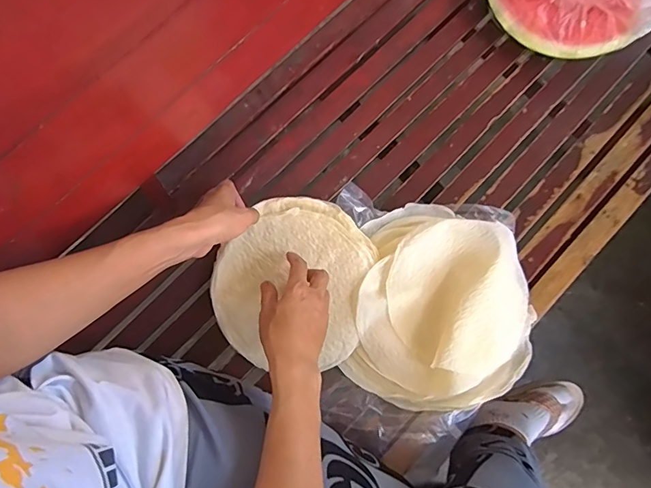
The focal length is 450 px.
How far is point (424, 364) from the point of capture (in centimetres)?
52.6

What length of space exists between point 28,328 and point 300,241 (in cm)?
31.5

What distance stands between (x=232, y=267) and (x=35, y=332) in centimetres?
24.4

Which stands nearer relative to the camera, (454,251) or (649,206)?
(454,251)

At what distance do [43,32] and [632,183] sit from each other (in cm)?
66.4

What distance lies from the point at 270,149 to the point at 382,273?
221mm

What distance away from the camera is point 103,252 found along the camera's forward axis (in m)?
0.387

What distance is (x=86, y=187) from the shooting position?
1.263 ft

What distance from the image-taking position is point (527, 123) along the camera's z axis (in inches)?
25.55

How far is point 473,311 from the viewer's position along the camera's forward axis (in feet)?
1.725

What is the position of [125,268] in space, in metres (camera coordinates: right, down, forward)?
(-0.181, 0.023, 0.395)

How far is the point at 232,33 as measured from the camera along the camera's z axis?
15.90 inches

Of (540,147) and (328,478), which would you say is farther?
(540,147)

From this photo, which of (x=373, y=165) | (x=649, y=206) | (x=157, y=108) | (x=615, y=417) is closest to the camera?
(x=157, y=108)

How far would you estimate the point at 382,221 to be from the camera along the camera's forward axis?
0.585m

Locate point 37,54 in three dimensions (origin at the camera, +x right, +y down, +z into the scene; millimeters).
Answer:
(-185, -122, 278)

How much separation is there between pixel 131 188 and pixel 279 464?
0.288 m

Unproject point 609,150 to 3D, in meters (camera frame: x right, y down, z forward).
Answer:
(0.370, -0.123, 0.632)

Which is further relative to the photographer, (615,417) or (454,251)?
(615,417)

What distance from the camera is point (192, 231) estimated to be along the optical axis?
43.1cm

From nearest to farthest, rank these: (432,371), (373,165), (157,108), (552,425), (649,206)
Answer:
(157,108) → (432,371) → (373,165) → (552,425) → (649,206)

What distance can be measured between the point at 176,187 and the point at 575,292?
0.934 metres

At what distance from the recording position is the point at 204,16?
0.363 m
